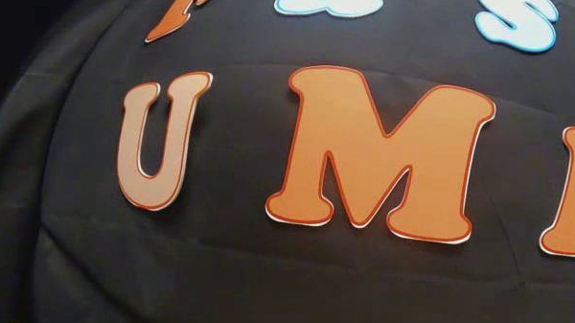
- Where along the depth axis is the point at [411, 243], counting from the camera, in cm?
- Somewhere near 46.5 centimetres.
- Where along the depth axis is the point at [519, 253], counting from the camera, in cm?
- Somewhere near 40.5 centimetres.
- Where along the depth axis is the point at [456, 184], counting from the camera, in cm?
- Somewhere near 44.8 centimetres.
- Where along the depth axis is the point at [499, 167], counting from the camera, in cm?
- Somewhere near 43.2 centimetres.
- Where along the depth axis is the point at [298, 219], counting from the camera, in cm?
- Somewhere near 52.2 centimetres.
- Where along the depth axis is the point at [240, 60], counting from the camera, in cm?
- Somewhere near 59.1 centimetres.
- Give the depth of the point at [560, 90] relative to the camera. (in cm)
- It's about 41.1 centimetres away.
